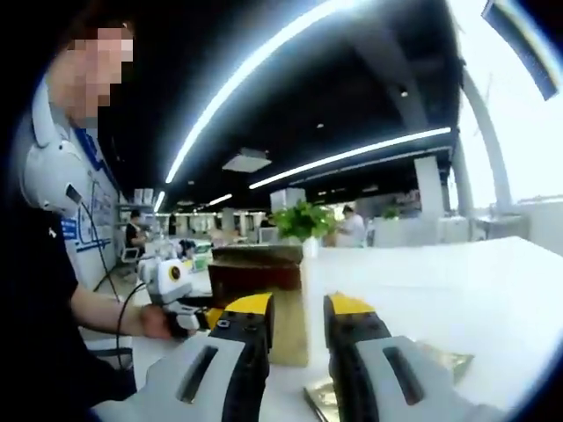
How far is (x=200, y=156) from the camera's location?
12.472 feet

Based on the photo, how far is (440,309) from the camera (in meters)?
0.25

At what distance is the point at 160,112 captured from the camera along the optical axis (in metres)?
2.15

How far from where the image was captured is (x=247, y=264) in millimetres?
212

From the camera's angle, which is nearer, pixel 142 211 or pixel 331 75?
pixel 331 75

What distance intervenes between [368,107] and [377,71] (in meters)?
0.86

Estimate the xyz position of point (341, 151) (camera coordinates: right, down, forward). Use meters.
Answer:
(1.107, -1.457, 4.299)

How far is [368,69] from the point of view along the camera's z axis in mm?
1944

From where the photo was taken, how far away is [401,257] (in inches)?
30.06

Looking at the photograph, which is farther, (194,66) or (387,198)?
(387,198)

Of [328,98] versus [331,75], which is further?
[328,98]

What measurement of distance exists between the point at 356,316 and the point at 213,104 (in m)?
2.65

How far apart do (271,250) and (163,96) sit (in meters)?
3.12

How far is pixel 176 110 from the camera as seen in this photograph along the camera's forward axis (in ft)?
7.36

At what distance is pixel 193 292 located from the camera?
271 mm

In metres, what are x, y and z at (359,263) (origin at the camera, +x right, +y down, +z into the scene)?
(0.288, 0.236, 0.797)

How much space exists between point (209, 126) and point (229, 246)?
3.44 m
